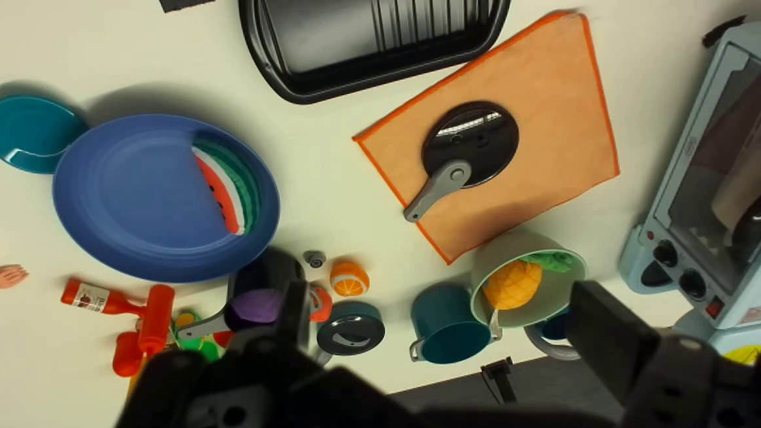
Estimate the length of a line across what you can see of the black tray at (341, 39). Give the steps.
Actual size: about 23.6 cm
Opposite edges: (250, 52), (483, 52)
Size in the image = 483 - 250 = 233 px
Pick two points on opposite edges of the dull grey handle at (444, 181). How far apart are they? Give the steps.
Actual size: about 10.8 cm
Opposite edges: (404, 211), (469, 164)
Size in the image = sqrt((469 - 404)^2 + (211 - 164)^2) = 80 px
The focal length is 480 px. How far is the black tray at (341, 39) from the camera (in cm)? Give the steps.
Depth = focal length * actual size / size in the image = 480 * 23.6 / 233 = 48.6 cm
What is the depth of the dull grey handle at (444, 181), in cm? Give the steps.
Depth = focal length * actual size / size in the image = 480 * 10.8 / 80 = 64.8 cm
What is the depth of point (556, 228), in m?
0.73
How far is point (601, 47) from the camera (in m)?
0.54
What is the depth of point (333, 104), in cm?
54.3
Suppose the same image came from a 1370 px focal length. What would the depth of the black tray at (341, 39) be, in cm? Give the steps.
Depth = focal length * actual size / size in the image = 1370 * 23.6 / 233 = 138.8 cm
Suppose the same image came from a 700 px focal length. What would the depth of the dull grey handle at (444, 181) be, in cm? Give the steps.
Depth = focal length * actual size / size in the image = 700 * 10.8 / 80 = 94.5 cm
